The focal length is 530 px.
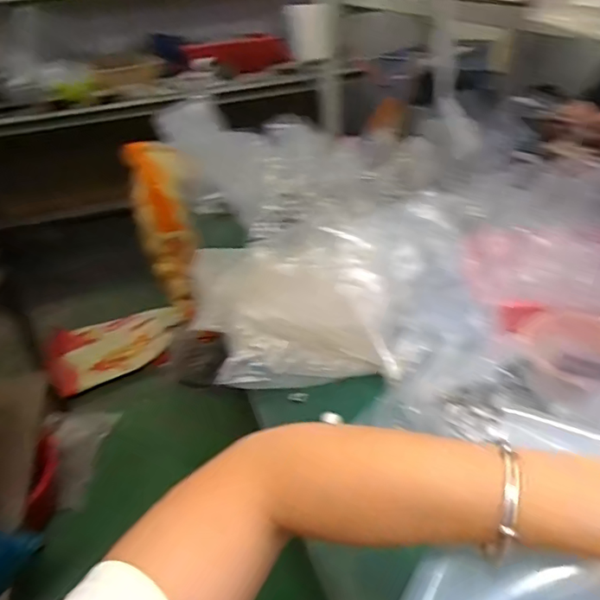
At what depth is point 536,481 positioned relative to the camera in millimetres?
264

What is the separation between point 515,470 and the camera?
0.272 metres

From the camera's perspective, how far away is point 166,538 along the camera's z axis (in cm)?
28.2

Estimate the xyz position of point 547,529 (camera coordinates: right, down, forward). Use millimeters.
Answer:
(117, 109, 251)

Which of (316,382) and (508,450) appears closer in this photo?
(508,450)

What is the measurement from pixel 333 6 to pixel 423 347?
0.895 meters

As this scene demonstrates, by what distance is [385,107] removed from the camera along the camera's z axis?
1.691 meters

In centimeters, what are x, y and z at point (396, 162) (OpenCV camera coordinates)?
(20.9, -29.9, 114.5)

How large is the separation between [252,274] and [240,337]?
244 millimetres

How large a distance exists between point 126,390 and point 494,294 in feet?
4.811

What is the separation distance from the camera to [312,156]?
1.137 meters

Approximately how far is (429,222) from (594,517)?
1.972 feet

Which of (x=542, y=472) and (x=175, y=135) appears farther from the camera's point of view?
(x=175, y=135)

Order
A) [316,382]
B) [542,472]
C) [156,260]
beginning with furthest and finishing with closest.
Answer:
[156,260]
[316,382]
[542,472]

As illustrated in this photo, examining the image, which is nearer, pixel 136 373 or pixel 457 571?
pixel 457 571

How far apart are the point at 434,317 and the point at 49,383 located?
134.7 centimetres

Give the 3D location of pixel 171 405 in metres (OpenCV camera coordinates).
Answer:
(-0.453, 0.371, 1.866)

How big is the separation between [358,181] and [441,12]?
1.335 ft

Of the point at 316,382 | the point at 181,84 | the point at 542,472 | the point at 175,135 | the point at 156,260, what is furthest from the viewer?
the point at 181,84

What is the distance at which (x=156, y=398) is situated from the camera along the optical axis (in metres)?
1.838

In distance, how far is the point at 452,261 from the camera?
812 millimetres

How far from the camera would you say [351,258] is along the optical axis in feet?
2.560

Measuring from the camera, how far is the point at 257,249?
45.11 inches
